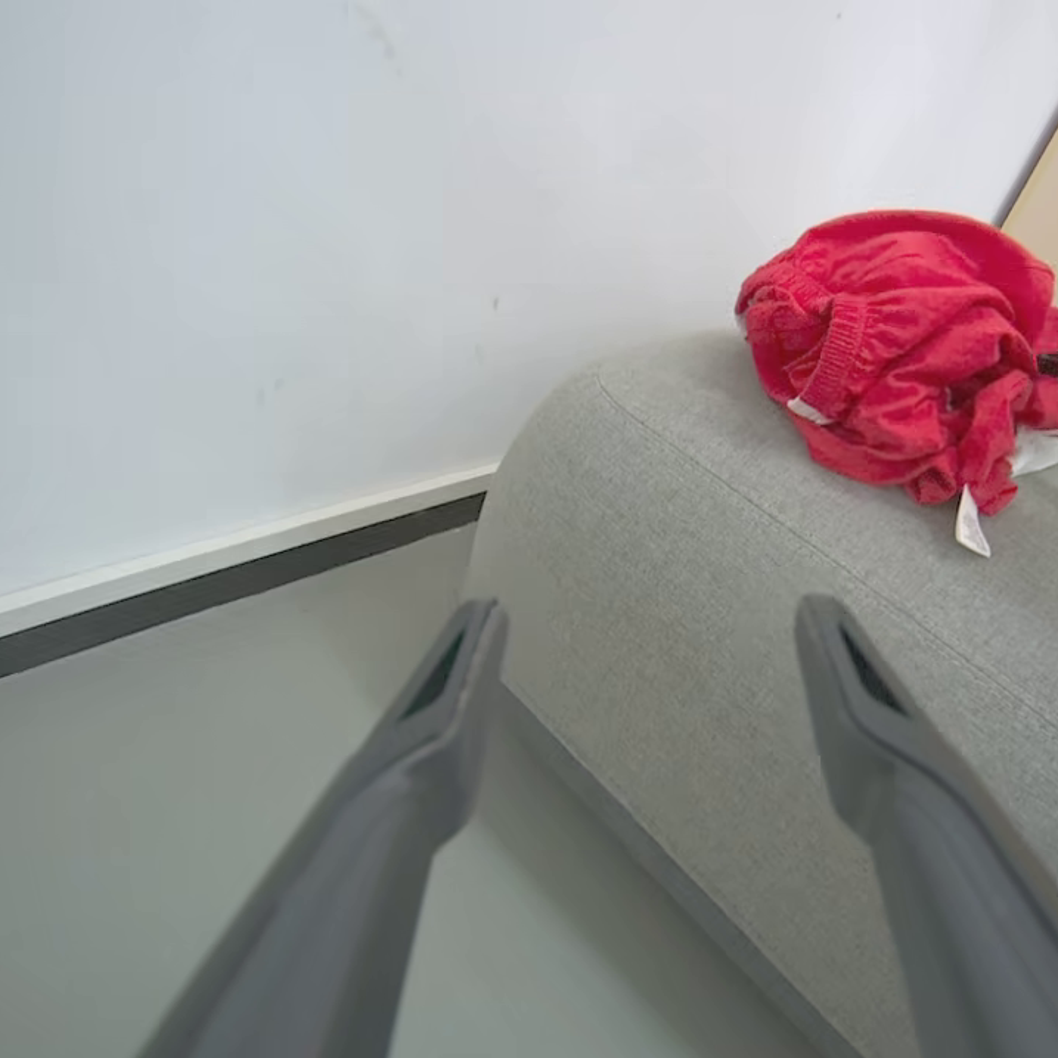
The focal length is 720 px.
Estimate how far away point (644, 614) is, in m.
0.408
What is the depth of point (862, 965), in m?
0.372
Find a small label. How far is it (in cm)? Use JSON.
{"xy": [970, 523], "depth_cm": 36.7}
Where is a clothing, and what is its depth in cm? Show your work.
Position in the image: (912, 354)
Edge pixels: (813, 459), (1017, 244)
Size in the image = √((1017 - 813)² + (459 - 244)²) = 296 px
True size ≈ 16.1 cm
Depth = focal length × true size / size in the image = 720 × 16.1 / 296 = 39.2 cm
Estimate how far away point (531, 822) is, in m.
0.564
